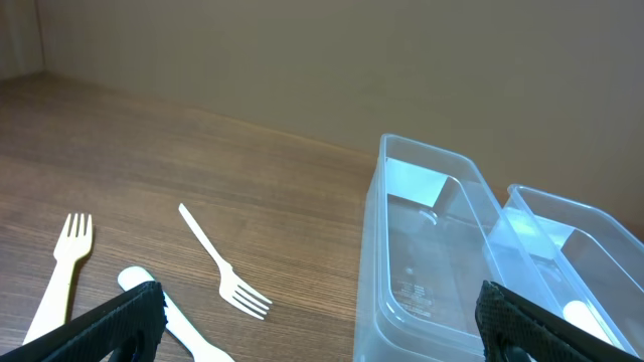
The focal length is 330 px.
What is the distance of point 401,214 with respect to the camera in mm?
473

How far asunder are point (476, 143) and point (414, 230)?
266 millimetres

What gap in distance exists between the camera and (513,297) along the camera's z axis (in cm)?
8.0

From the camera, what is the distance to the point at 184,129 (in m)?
0.533

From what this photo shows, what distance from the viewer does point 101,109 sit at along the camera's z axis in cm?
52.3

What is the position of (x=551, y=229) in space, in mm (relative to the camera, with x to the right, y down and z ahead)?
(302, 63, 427)

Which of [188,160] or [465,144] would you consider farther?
[465,144]

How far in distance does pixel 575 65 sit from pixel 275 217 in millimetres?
539

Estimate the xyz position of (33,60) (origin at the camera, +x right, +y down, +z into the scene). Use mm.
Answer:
(-516, -217, 577)

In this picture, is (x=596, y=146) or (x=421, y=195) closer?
(x=421, y=195)

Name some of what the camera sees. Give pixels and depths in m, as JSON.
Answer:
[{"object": "fork", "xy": [223, 270], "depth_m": 0.309}]

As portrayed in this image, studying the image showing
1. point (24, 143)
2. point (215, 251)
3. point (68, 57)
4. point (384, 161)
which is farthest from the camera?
point (68, 57)

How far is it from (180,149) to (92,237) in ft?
0.665

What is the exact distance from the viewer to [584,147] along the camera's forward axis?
23.35 inches

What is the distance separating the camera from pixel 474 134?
0.598m

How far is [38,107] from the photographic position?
482mm

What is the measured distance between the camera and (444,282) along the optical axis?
37.3 cm

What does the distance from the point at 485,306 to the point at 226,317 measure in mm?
232
